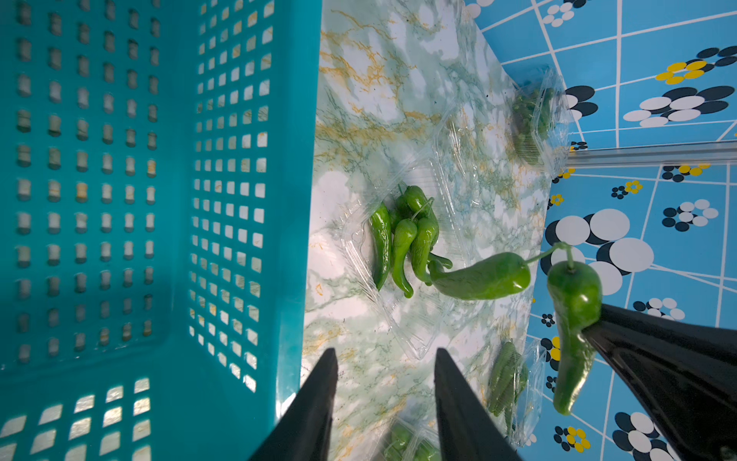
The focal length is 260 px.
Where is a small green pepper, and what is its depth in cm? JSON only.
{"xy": [405, 232], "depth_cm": 26.7}
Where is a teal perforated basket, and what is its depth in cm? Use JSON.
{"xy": [157, 112], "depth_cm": 15.6}
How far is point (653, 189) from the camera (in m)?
0.621
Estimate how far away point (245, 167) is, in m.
0.128
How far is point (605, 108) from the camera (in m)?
0.537
